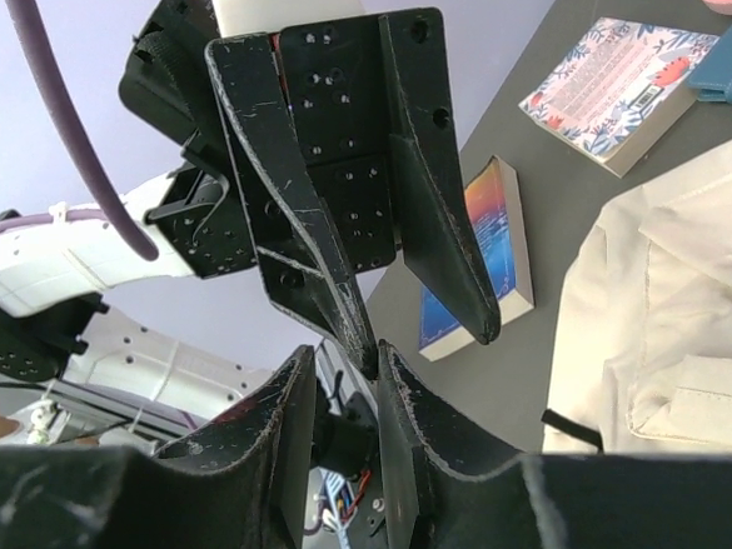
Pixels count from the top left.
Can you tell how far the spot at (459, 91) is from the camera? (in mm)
782 millimeters
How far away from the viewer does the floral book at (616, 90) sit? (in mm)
481 millimeters
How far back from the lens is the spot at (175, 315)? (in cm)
79.2 centimeters
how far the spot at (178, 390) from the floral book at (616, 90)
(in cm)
51.6 centimeters
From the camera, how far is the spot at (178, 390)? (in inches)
18.5 inches
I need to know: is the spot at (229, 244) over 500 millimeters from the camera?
no
